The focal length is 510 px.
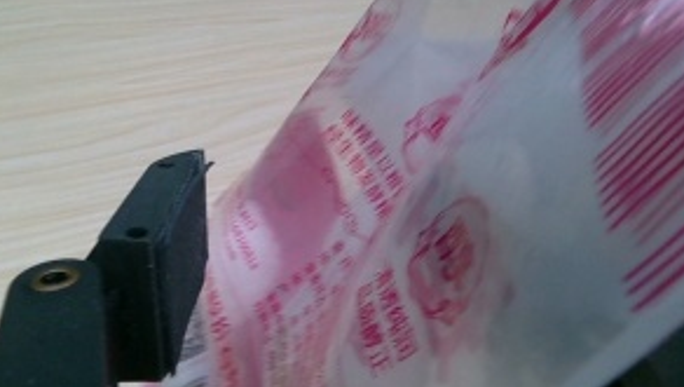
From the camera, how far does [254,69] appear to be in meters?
0.351

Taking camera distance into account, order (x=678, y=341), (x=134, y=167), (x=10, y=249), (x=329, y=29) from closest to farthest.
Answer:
(x=678, y=341), (x=10, y=249), (x=134, y=167), (x=329, y=29)

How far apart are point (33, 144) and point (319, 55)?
20.8cm

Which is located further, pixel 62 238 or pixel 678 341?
pixel 62 238

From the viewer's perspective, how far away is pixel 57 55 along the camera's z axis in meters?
0.323

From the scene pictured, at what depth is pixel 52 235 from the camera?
0.217 m

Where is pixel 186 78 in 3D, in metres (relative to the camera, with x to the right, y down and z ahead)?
(-0.104, -0.076, 0.328)

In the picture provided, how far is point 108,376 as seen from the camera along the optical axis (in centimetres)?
5.9

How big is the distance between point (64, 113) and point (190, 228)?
237mm

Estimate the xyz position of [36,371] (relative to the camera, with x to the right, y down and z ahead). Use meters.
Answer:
(-0.035, 0.020, 0.055)

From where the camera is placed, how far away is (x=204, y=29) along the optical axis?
15.08 inches

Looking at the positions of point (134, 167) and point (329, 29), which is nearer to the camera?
point (134, 167)

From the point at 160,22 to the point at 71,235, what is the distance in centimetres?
22.2

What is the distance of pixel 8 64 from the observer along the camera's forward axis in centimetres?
30.6

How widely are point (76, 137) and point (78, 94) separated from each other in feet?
0.138

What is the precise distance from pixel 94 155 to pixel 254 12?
213mm

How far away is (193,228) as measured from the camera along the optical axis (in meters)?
0.093

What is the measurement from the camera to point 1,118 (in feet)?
0.876

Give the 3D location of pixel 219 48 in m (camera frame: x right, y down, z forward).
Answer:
(-0.091, -0.107, 0.364)

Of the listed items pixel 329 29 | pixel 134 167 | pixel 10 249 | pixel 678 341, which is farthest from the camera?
pixel 329 29

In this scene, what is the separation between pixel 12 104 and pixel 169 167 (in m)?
0.242

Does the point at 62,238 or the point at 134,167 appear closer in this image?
the point at 62,238

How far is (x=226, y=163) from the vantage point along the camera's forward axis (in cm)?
27.5
